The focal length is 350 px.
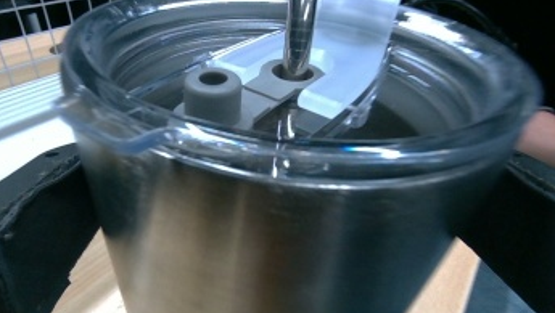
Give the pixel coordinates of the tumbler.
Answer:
(274, 233)

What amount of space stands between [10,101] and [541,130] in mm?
440

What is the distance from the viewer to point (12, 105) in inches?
11.65

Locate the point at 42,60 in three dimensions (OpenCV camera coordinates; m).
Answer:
(-0.292, -0.120, 0.410)

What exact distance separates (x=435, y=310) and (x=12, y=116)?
35.0cm

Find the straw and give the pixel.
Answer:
[301, 16]

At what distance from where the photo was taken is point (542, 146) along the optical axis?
0.27 meters

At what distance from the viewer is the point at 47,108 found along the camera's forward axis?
298mm

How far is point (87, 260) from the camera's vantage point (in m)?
0.20

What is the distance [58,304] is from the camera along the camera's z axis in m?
0.18

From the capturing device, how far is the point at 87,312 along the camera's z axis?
0.17m

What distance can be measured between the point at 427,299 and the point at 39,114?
33.0 centimetres

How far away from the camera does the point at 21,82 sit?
36.4 centimetres

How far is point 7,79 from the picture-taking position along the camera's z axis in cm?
36.6

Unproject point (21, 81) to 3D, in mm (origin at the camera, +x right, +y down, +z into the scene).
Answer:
(-285, -84, 366)
